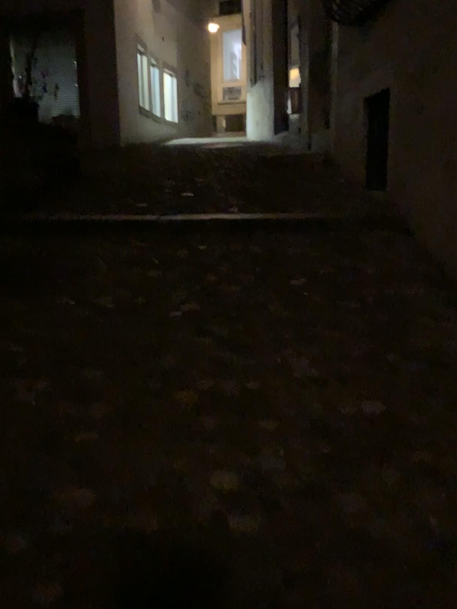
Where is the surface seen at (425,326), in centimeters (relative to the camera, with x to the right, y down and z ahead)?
(89, 10, 271)

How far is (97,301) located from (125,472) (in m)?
1.33

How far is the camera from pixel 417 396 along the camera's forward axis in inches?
86.5

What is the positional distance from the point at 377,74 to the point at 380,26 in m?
0.33

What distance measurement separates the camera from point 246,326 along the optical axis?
2770mm

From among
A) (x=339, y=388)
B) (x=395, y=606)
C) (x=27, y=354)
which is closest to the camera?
(x=395, y=606)

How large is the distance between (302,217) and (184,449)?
2738mm

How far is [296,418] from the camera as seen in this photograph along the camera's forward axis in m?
2.11

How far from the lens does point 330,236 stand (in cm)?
397

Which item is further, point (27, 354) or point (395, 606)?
point (27, 354)

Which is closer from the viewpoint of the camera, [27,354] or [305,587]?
[305,587]

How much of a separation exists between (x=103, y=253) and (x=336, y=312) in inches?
61.7

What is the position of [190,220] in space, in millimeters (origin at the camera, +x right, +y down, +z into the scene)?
(-278, -613, 4343)

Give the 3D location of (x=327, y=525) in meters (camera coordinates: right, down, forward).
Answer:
(0.28, 0.61, 1.66)

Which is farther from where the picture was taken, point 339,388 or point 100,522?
point 339,388

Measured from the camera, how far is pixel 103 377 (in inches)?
91.9

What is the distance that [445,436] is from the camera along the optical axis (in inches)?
78.0

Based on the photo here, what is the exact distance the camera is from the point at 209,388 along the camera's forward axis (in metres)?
2.29

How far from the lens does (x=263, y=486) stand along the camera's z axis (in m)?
1.80

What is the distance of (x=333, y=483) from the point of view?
5.93 ft

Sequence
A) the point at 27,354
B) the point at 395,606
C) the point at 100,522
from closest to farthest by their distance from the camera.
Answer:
the point at 395,606
the point at 100,522
the point at 27,354

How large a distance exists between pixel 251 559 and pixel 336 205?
348 cm

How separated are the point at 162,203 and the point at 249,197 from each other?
0.71 metres
